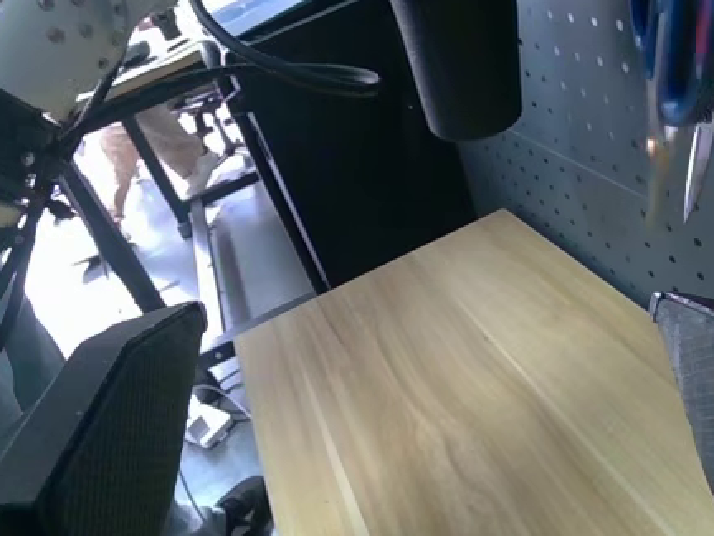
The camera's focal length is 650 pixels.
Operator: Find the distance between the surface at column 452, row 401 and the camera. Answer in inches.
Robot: approximately 18 in
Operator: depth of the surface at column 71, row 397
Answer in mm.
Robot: approximately 72 mm
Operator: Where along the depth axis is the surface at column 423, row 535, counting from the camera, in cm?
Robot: approximately 37 cm
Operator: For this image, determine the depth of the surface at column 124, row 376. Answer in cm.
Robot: approximately 8 cm
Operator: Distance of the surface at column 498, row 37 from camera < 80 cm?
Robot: yes
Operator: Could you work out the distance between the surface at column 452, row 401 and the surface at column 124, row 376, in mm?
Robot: approximately 397 mm
